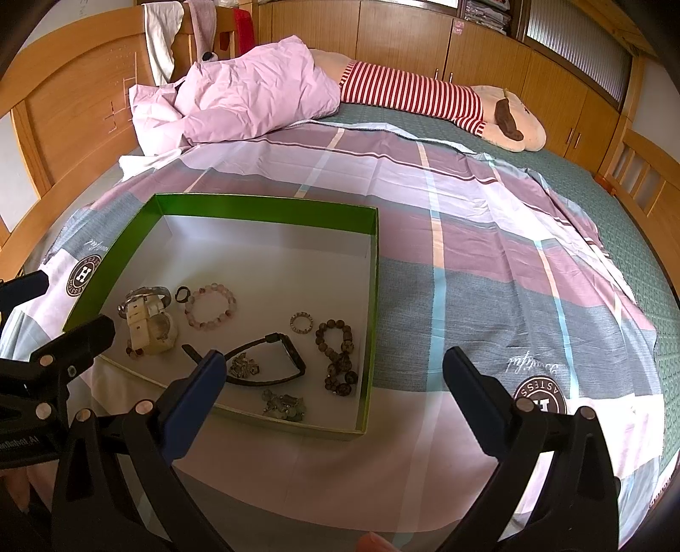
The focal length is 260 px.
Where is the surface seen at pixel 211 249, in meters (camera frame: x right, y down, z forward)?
(-0.153, -0.034, 0.297)

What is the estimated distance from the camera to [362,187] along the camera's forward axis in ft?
1.330

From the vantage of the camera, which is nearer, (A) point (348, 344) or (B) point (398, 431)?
(B) point (398, 431)

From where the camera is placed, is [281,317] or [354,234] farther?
[354,234]

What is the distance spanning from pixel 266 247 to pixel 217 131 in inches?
14.32

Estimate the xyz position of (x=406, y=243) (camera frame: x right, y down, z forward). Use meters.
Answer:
(0.090, -0.042, 0.324)

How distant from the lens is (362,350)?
0.740 feet

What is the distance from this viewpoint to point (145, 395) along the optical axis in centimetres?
18.0

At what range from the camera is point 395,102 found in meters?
0.746

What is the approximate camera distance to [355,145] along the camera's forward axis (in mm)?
514

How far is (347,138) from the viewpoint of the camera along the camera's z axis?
0.537m

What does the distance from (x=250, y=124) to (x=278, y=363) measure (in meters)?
0.527

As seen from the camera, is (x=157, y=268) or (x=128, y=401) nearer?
(x=128, y=401)

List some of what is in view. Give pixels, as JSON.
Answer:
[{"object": "window", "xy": [573, 38]}]

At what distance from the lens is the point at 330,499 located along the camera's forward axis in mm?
146

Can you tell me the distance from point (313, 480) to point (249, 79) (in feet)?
2.416

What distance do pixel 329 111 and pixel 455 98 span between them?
0.478m

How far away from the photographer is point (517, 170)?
1.661 ft
